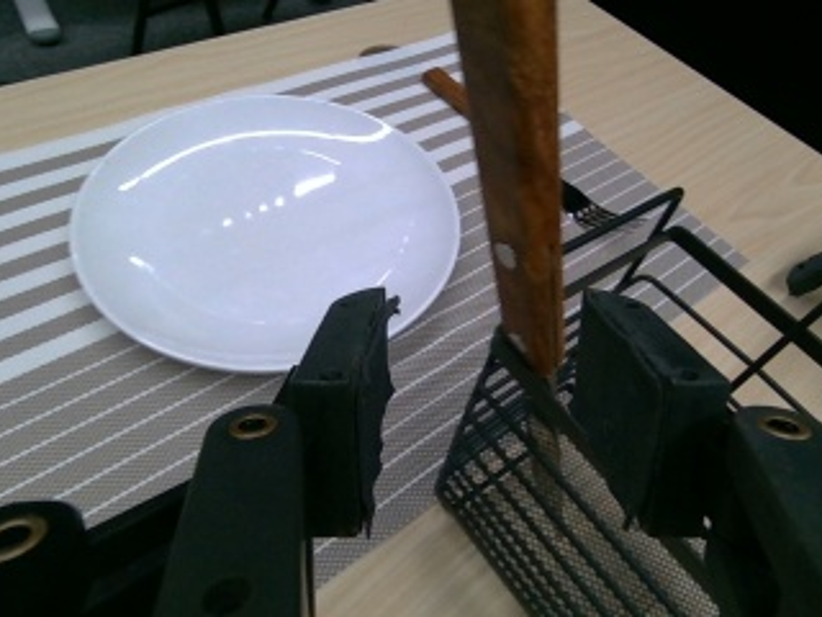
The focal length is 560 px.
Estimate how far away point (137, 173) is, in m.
0.310
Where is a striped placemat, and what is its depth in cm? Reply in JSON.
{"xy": [47, 412], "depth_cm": 23.8}
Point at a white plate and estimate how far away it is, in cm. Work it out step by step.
Location: (268, 204)
Endpoints: (83, 287), (441, 173)
Size in the image = sqrt((441 - 83)^2 + (287 - 173)^2) = 376 px
Real size: about 19.7 cm
Depth = focal length * real size / size in the image = 560 * 19.7 / 376 = 29.3 cm
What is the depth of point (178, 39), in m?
1.453
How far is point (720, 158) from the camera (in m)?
0.422
